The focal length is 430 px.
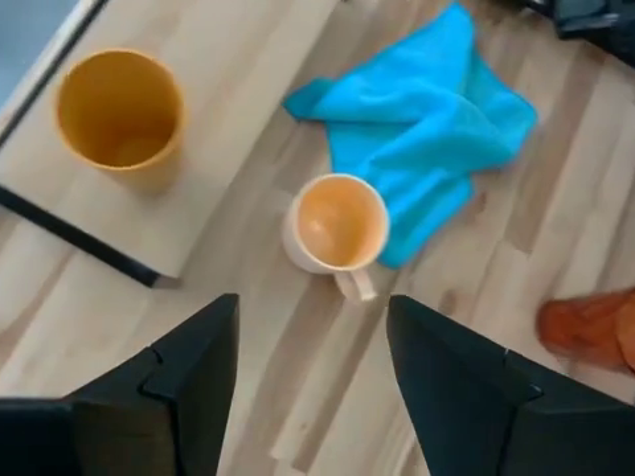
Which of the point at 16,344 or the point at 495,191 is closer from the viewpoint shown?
the point at 16,344

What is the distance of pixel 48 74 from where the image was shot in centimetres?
40.0

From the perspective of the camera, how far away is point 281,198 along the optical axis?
464 millimetres

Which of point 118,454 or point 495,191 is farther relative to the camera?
point 495,191

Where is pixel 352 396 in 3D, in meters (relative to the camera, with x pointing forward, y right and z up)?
(0.451, 0.036, -0.166)

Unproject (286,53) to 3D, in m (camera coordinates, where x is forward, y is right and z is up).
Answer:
(0.443, -0.033, 0.191)

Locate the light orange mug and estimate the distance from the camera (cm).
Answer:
[339,226], 44.9 cm

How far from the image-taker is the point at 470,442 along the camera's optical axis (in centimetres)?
7.0

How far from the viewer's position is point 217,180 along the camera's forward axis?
40.6 cm

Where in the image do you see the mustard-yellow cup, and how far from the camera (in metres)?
(118, 109), 0.337 metres

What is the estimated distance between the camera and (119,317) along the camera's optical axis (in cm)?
40.8

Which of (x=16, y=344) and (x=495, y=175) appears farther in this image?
(x=495, y=175)

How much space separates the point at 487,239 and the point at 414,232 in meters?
0.095

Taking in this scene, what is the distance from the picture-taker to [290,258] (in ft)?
1.501

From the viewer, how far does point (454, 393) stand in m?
0.074

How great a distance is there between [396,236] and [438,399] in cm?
40.4

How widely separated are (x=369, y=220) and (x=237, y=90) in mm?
184

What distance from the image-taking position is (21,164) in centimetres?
36.5

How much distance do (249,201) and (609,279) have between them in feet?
1.456

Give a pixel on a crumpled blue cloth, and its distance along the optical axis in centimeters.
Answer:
(425,119), 48.3 centimeters
